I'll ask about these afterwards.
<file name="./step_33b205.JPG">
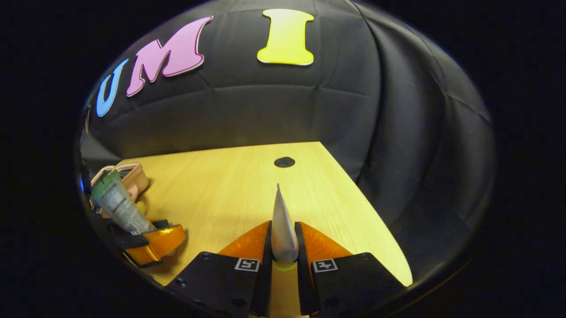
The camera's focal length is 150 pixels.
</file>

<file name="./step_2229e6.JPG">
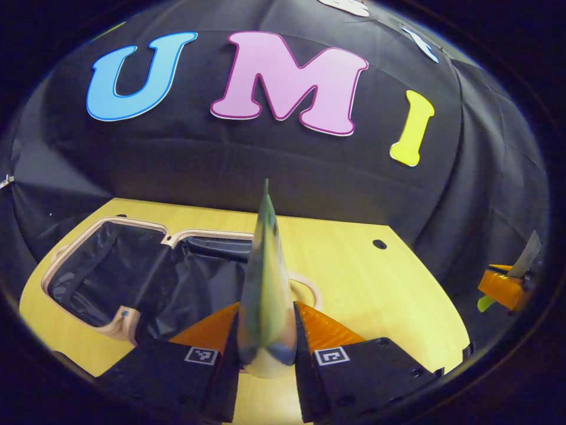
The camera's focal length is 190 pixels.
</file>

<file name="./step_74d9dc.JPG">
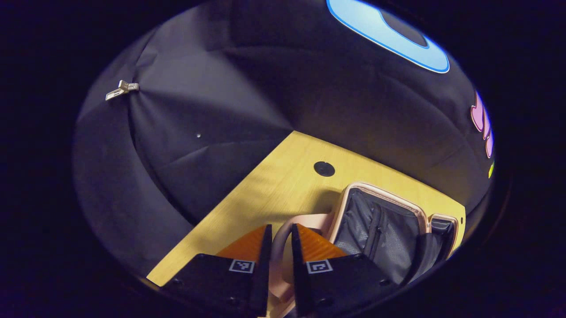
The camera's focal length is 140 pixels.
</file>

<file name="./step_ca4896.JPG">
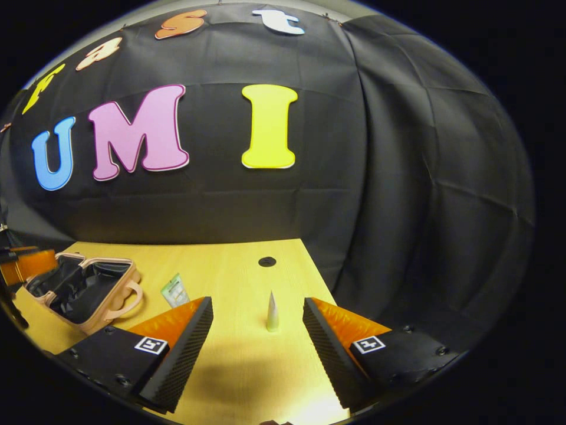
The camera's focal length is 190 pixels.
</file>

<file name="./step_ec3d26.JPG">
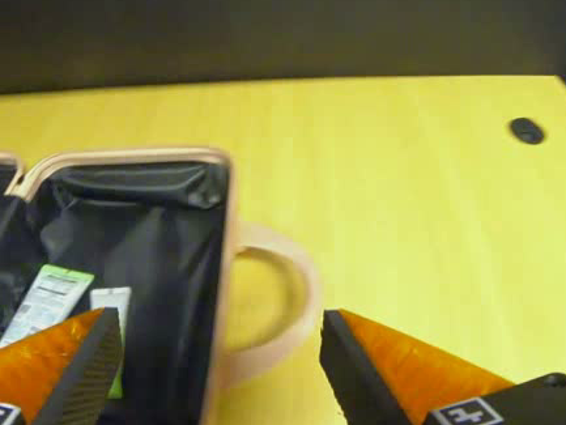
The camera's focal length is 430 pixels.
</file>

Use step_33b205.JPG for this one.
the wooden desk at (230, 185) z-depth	28.5 cm.
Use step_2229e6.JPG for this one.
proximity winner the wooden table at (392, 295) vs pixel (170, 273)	Pixel (170, 273).
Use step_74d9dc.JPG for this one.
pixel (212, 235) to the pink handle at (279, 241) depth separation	5.2 cm.
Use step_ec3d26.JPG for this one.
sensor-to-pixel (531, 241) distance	39.5 cm.
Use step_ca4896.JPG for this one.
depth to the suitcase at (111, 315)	20.8 cm.
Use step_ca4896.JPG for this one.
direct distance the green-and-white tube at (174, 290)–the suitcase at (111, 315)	20.0 cm.
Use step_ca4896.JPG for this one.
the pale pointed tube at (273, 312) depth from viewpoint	28.5 cm.
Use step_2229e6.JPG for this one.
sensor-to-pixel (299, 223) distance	61.3 cm.
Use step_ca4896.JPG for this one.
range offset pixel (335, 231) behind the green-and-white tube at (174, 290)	46.4 cm.
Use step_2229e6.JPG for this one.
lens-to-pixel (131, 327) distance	14.9 cm.
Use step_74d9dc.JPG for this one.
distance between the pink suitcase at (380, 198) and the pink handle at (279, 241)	19.8 cm.
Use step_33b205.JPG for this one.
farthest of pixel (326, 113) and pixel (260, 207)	Pixel (326, 113).
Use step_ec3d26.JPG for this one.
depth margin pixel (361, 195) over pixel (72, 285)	9.3 cm.
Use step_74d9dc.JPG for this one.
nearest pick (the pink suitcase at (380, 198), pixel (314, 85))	The pink suitcase at (380, 198).
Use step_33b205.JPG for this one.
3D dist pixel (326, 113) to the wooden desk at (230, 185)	36.6 cm.
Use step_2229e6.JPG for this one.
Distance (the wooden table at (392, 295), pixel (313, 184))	40.8 cm.
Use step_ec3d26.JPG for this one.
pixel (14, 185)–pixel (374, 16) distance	47.3 cm.
